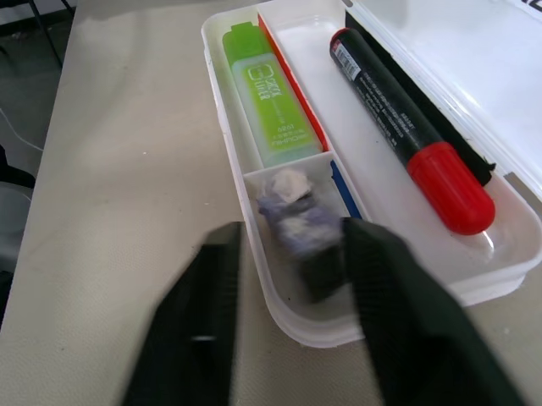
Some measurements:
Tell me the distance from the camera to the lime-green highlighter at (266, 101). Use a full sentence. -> The lime-green highlighter at (266, 101) is at a depth of 16.4 centimeters.
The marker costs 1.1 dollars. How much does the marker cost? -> The marker costs 1.1 dollars.
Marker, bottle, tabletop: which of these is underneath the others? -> Tabletop
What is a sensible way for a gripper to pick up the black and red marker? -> Grip its barrel gently
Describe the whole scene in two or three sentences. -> An open white plastic case sits on a pale tabletop, holding a black and red marker and a small green bottle. Dark, blurry gripper fingers reach in from the bottom of the view around a small, blurred purplish object. A dark floor area can be seen in the upper left corner.
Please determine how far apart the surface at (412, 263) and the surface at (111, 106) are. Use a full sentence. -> Measured in 3D, the distance from the surface at (412, 263) to the surface at (111, 106) is 20.8 centimeters.
